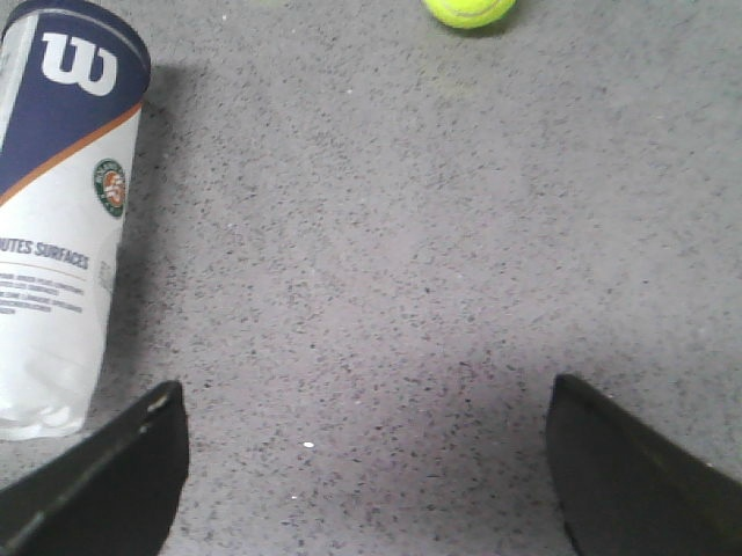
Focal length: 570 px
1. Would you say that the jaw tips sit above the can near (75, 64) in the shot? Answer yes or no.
no
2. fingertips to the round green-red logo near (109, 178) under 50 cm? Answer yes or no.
yes
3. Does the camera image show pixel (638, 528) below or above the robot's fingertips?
below
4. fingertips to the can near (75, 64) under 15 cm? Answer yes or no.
no
